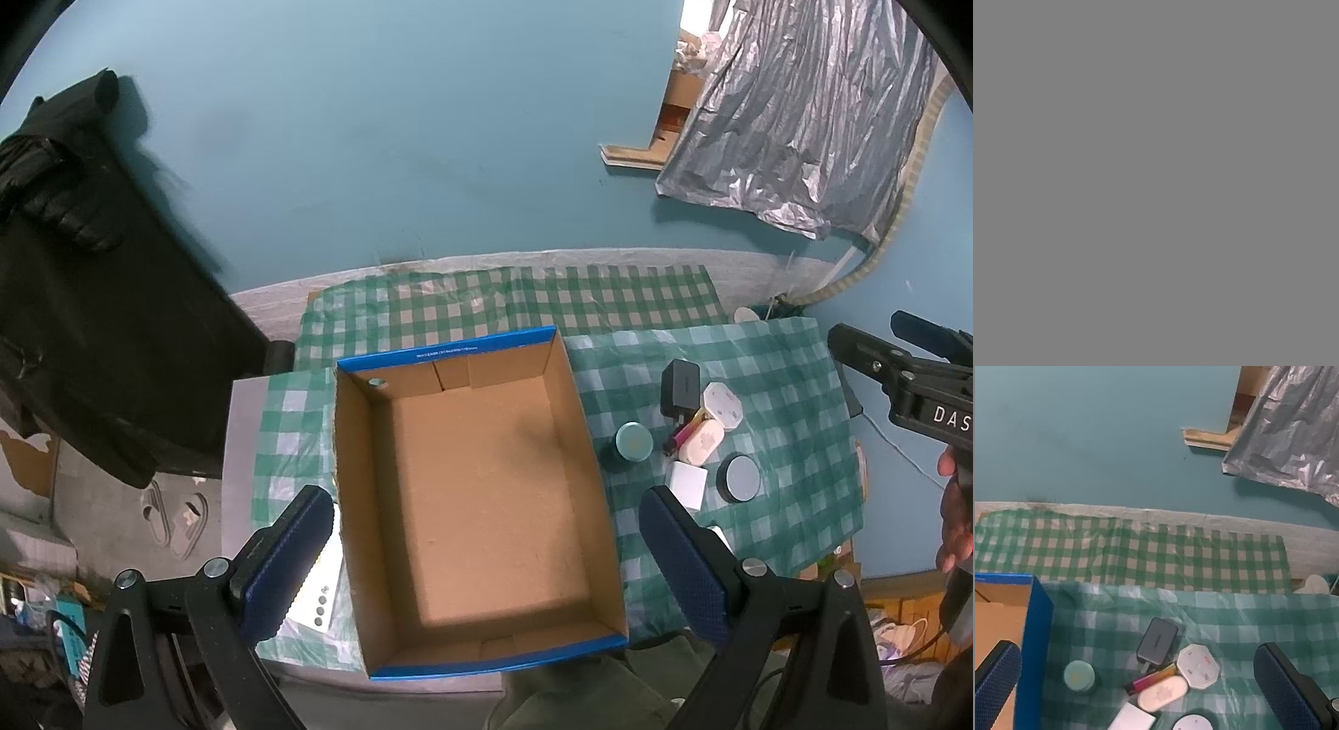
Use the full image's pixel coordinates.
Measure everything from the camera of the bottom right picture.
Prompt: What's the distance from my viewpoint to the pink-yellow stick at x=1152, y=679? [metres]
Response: 0.362

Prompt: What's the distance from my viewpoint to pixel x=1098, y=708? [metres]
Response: 0.347

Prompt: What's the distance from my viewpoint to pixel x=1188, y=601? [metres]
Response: 0.450

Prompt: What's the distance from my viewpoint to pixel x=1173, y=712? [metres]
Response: 0.351

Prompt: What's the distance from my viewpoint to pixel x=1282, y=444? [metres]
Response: 0.600

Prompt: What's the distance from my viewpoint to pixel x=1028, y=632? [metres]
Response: 0.313

